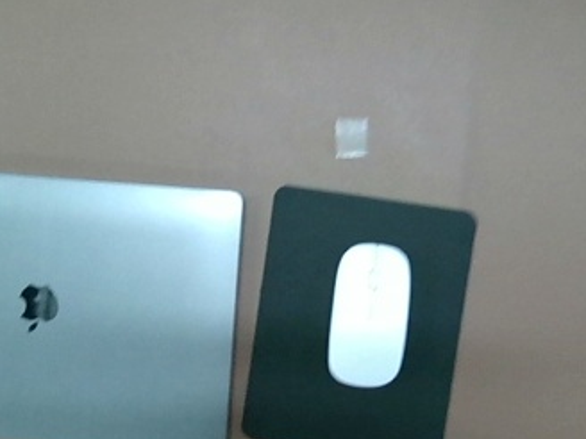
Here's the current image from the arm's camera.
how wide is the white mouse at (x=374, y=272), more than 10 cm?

no

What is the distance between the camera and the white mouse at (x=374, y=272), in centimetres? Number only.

55.0

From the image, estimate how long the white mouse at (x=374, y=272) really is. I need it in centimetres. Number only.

11.4

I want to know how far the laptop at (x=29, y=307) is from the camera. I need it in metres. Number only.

0.540

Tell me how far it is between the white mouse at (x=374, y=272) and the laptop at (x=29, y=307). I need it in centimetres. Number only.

27.2

